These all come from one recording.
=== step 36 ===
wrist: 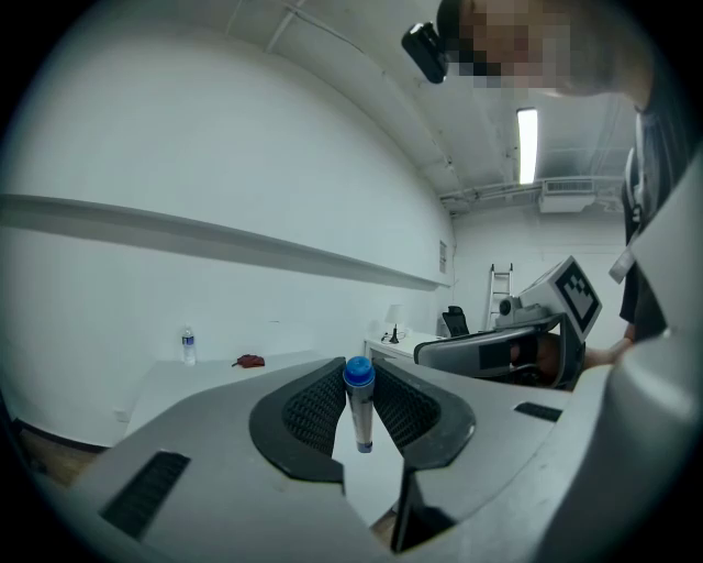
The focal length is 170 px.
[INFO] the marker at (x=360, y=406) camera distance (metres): 0.1
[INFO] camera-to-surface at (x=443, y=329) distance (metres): 2.8
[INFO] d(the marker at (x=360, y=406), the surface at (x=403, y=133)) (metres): 2.3
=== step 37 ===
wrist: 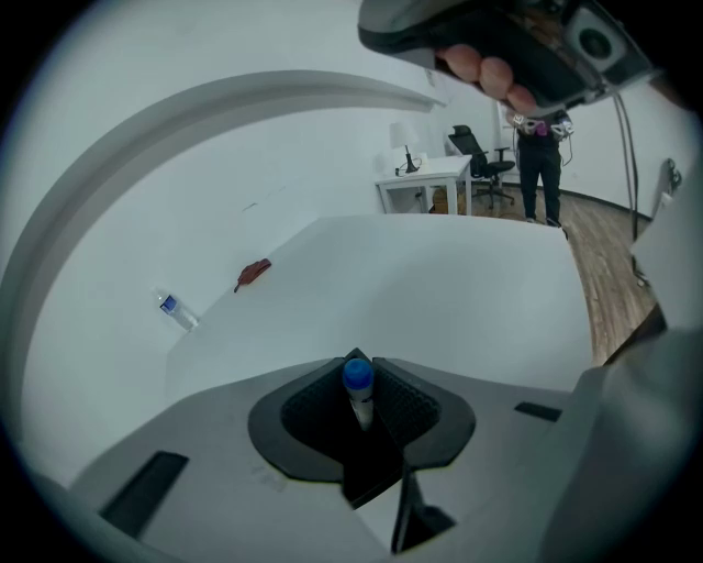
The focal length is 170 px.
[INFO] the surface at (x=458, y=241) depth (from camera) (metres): 0.3
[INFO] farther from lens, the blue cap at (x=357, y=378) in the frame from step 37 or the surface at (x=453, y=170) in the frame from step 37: surface at (x=453, y=170) in the frame from step 37
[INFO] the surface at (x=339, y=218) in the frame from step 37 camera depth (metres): 0.7
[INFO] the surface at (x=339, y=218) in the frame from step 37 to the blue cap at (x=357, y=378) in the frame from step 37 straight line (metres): 0.7
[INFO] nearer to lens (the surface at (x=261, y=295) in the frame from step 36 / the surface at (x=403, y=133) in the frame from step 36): surface at (x=261, y=295) in the frame from step 36
